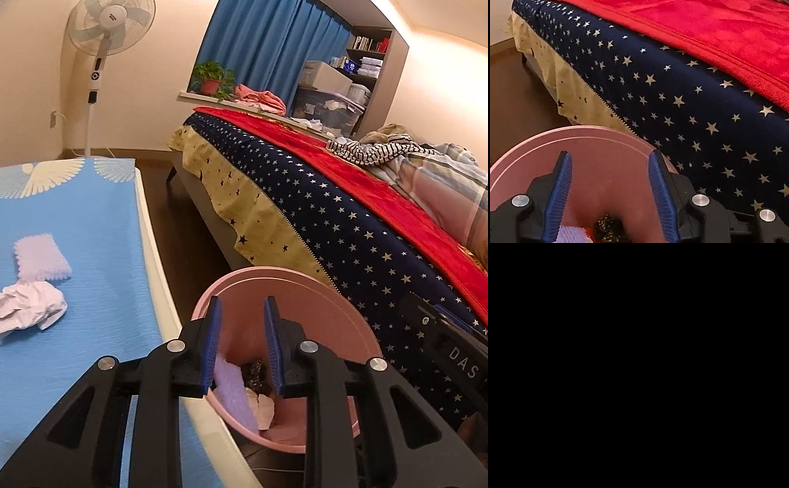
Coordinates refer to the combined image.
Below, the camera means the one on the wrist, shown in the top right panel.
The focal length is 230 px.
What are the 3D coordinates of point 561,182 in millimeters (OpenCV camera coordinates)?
(-33, 27, 93)

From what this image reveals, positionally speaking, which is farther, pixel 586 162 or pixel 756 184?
pixel 586 162

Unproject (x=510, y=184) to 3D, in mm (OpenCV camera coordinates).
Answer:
(-172, 90, 273)

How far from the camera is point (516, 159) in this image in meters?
0.279

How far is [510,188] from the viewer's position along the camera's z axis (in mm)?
271

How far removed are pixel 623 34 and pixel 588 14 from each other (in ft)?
0.354

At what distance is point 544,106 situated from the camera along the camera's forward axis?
918 millimetres

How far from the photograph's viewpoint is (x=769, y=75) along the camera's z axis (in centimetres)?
15.6

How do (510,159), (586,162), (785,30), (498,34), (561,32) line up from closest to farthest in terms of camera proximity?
(785,30)
(510,159)
(586,162)
(561,32)
(498,34)

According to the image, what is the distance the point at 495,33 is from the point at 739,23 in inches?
61.52

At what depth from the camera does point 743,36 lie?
0.201 metres

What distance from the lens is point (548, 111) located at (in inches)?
35.21

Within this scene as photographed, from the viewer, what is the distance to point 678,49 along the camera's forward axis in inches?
8.33

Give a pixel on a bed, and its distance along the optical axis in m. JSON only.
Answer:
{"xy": [722, 118], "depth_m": 0.172}

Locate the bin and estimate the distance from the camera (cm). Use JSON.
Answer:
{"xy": [605, 144], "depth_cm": 31.7}

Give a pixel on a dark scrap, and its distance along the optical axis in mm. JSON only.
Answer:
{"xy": [611, 230], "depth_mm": 414}

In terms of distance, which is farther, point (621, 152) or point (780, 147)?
point (621, 152)

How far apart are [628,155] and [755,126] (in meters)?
0.192

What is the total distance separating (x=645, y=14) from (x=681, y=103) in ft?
0.442

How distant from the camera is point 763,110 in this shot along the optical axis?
0.149m
